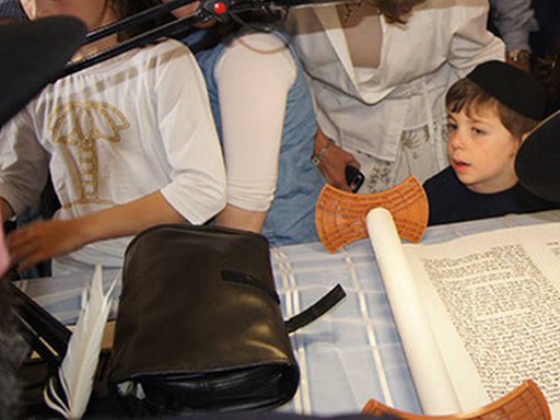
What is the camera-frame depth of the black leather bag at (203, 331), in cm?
97.4
